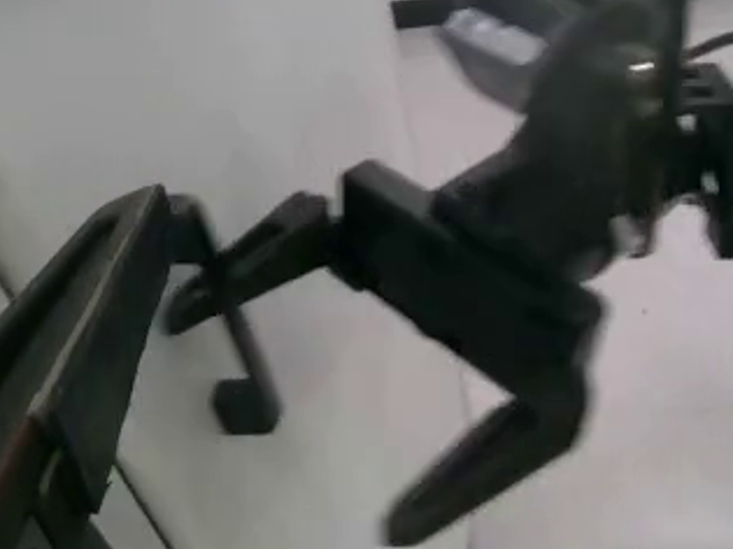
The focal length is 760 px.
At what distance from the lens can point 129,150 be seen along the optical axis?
0.270 m

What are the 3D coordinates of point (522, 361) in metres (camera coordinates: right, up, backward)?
(0.048, -0.027, -0.236)

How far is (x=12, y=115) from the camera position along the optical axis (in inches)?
8.69

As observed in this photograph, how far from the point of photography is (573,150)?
21.9cm

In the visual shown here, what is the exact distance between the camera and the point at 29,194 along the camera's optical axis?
23.0 cm

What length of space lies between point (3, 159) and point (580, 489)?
784mm

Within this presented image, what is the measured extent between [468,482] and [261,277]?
0.314 ft

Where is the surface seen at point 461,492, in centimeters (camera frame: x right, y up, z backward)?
(3.0, -6.7, -23.8)

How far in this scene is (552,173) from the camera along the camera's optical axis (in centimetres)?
22.6

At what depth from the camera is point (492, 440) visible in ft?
0.782

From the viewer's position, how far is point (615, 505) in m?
0.847

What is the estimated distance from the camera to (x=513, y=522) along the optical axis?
2.806 feet

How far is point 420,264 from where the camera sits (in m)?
0.255

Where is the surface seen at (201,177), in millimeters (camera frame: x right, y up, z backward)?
(-68, 40, -317)
